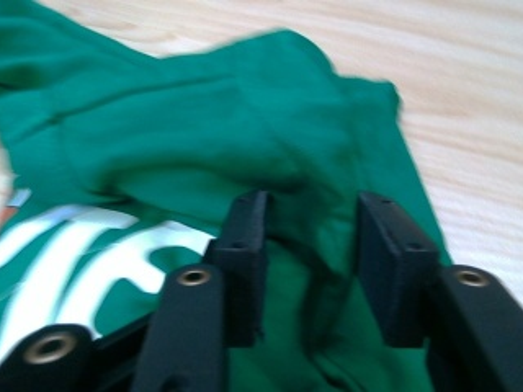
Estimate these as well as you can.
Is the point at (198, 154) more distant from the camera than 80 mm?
Yes.
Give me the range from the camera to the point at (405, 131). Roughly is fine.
168 mm.
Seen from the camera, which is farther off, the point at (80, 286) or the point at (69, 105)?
The point at (69, 105).
